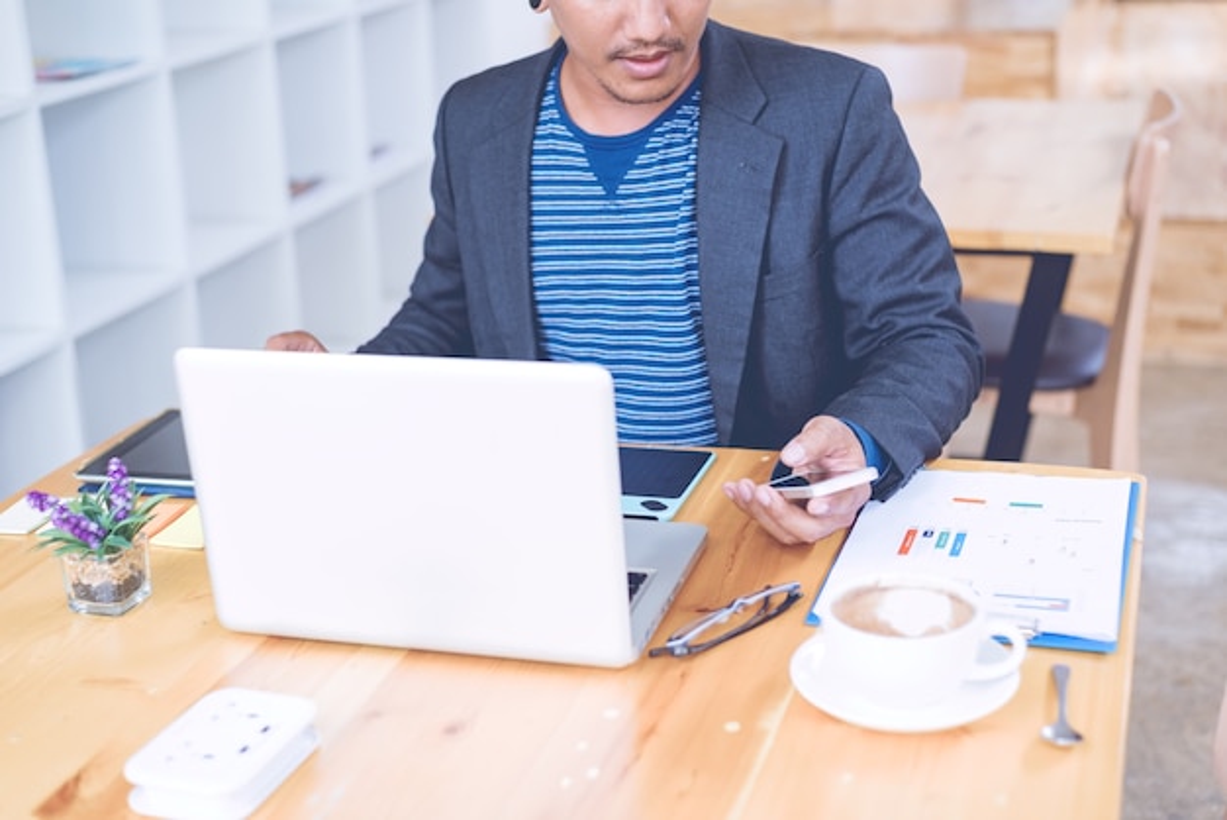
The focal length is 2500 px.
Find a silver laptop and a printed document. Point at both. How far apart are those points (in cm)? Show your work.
Silver laptop: pixel (422, 503), depth ≈ 170.7 cm
Printed document: pixel (1006, 548), depth ≈ 186.9 cm
Offset across the image ≈ 42.6 cm
Depth offset = 186.9 − 170.7 = 16.2 cm
Total distance = √(offset across the image² + depth offset²) = √(42.6² + 16.2²) = 45.6 cm
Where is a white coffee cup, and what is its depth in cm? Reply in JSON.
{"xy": [912, 640], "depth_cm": 162.2}
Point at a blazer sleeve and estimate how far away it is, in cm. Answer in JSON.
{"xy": [896, 291], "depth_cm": 221.1}
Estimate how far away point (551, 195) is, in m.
2.357
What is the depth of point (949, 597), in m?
1.676
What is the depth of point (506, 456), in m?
1.670
